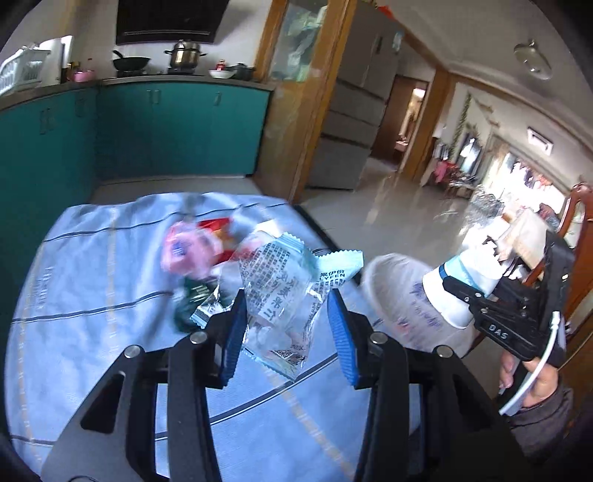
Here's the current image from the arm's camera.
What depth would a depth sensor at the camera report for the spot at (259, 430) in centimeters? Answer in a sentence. Measured from the camera, the spot at (259, 430) is 15.3 centimeters away.
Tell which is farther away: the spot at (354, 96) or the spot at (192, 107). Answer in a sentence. Of the two, the spot at (354, 96) and the spot at (192, 107), the farther is the spot at (354, 96).
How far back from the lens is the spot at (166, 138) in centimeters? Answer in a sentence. From where the picture was taken, the spot at (166, 138) is about 131.5 centimeters away.
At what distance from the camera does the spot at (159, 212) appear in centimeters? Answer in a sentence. Seen from the camera, the spot at (159, 212) lies at a depth of 37.4 centimeters.
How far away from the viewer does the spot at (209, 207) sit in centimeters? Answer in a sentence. The distance from the camera to the spot at (209, 207) is 43.5 centimeters.
